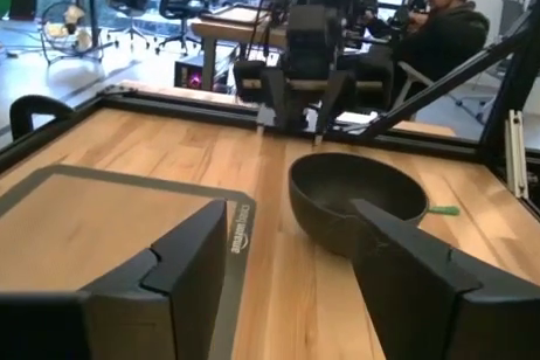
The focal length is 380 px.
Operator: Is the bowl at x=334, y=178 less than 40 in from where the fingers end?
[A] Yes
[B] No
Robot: A
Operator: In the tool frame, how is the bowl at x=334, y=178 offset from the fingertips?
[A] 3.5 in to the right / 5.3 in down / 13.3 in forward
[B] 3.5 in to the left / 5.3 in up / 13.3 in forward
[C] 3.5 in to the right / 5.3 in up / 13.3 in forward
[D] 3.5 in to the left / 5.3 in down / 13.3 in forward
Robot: A
